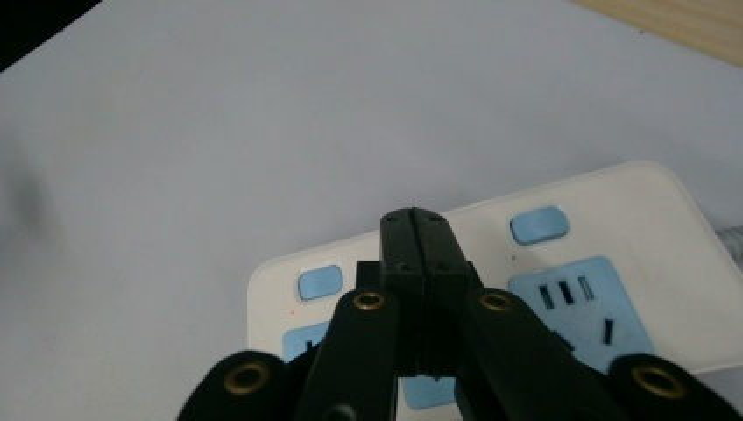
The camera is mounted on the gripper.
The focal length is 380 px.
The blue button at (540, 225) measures 11 mm across.
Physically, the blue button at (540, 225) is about 19 mm in length.
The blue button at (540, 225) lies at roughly 135 mm from the camera.
